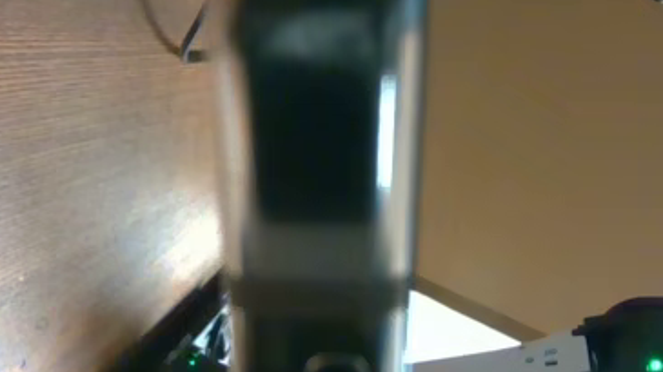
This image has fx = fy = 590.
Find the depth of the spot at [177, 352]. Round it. Roughly 48 centimetres from the viewpoint.
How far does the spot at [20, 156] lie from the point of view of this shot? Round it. That's 24 centimetres.
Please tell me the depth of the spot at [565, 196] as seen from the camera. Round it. 88 centimetres or so.
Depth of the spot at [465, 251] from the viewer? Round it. Depth: 96 centimetres.
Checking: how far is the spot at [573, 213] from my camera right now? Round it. Roughly 89 centimetres from the viewpoint.
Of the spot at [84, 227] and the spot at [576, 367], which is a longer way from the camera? The spot at [576, 367] is farther.
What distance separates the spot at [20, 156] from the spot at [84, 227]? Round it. Looks like 8 centimetres.
